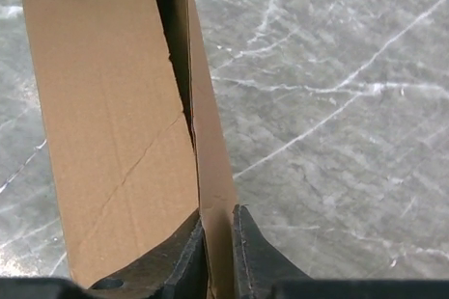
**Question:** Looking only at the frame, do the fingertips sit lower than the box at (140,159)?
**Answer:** yes

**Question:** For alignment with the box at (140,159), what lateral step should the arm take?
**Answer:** left: 1.4 in

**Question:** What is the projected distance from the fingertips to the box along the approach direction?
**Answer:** 1.0 in

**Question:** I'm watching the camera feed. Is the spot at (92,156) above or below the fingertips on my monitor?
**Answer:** above

